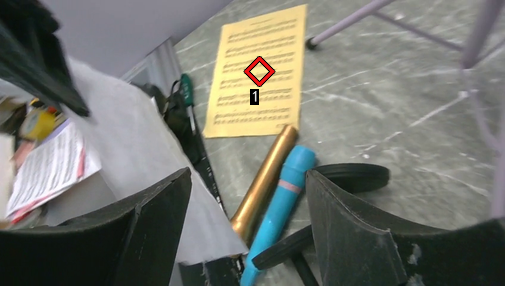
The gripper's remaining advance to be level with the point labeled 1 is 37.9 cm.
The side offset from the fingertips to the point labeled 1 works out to 0.9 cm to the right.
